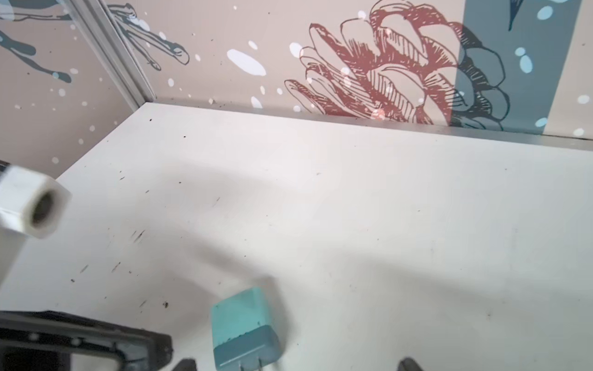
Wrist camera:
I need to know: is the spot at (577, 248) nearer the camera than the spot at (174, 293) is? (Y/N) Y
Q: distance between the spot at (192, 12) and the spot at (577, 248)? ~49.3 cm
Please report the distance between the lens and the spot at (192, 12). It's about 44.5 cm away.
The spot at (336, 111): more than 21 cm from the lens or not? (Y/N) Y
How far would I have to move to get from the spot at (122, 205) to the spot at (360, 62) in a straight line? ~33.0 cm
